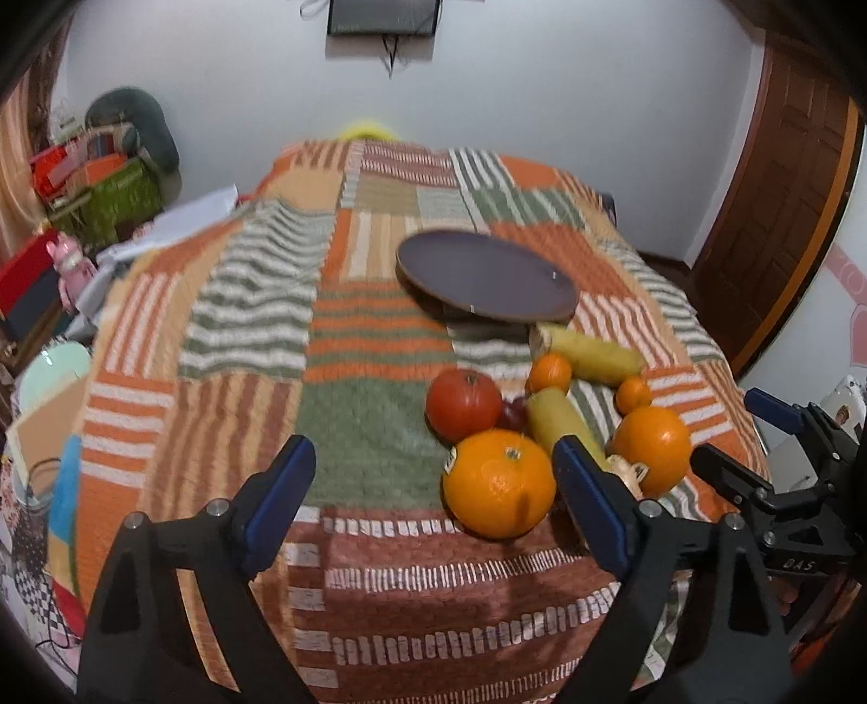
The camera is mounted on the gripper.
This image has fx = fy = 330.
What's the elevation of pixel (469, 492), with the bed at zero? It's 3.2 centimeters up.
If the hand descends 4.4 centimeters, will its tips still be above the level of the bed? yep
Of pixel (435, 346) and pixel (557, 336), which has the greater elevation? It's pixel (557, 336).
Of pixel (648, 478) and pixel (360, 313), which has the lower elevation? It's pixel (360, 313).
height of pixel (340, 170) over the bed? It's 3.0 centimeters up.
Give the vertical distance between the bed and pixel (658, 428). Its height is 4.6 centimeters.
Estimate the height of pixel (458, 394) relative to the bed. Its height is 3.3 centimeters.
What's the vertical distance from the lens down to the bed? It's 18.8 centimeters up.
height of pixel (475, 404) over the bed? Its height is 3.2 centimeters.
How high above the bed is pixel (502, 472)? Its height is 3.9 centimeters.
